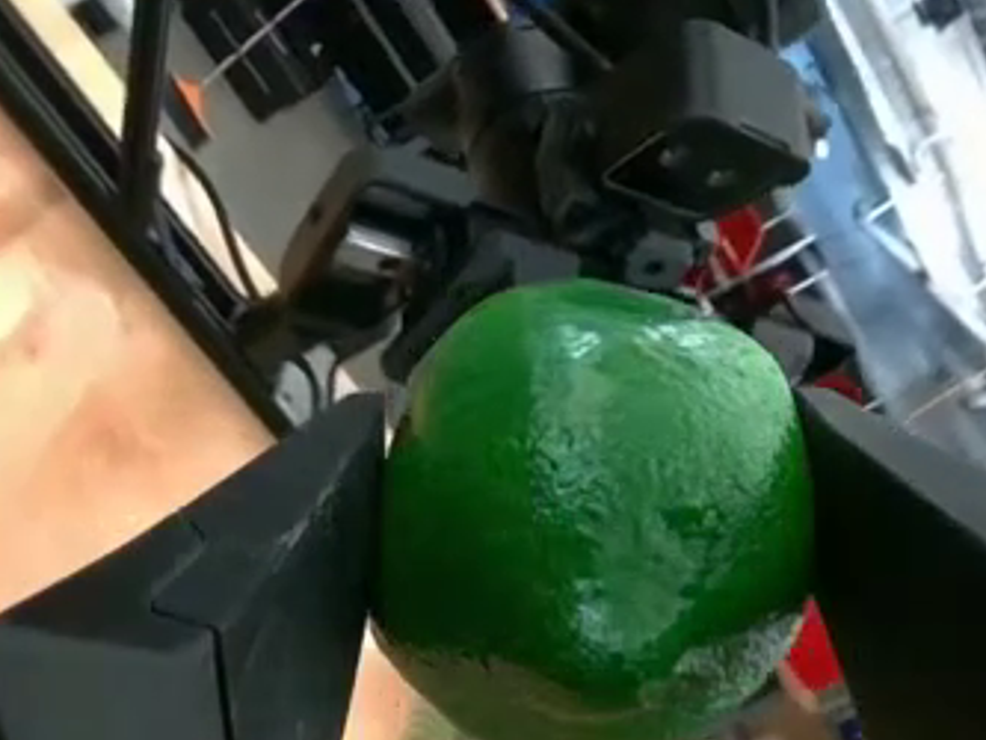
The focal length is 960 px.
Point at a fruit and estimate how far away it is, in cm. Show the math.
Position in the image: (596, 489)
Endpoints: (382, 508), (810, 546)
Size in the image = √((810 − 382)² + (546 − 508)²) = 430 px
Actual size ≈ 4.0 cm
Depth = focal length × actual size / size in the image = 960 × 4.0 / 430 = 8.9 cm
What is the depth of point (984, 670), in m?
0.069
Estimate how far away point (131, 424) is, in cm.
58.4
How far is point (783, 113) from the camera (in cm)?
25.9
